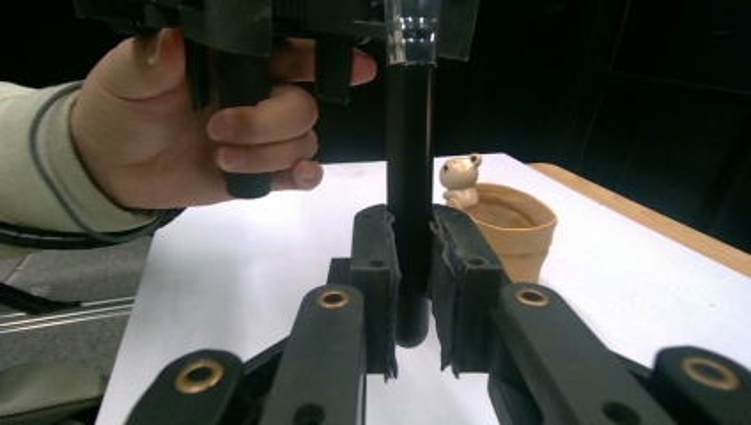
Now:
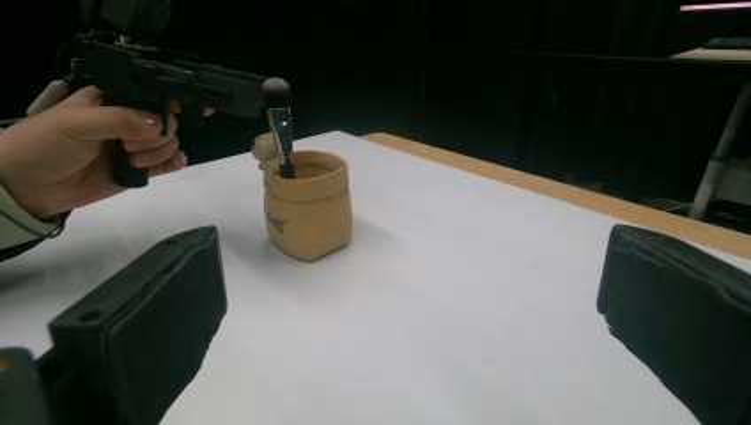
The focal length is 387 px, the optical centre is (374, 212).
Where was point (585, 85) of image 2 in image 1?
out of view
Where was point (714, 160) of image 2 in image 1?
out of view
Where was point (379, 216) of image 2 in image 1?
[563, 281]
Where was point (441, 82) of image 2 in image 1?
[620, 114]
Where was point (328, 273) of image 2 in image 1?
hidden
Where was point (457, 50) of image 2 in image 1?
[652, 80]
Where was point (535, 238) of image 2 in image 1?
out of view
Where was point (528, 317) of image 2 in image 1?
out of view
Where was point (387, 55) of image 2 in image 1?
[561, 75]
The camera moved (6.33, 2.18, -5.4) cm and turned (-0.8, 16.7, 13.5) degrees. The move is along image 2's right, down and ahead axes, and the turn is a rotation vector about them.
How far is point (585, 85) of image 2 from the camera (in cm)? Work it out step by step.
In image 1: out of view, so can't triangulate
Estimated depth ≈ 173.1 cm
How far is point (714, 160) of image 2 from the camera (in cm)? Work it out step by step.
In image 1: out of view, so can't triangulate
Estimated depth ≈ 129.0 cm
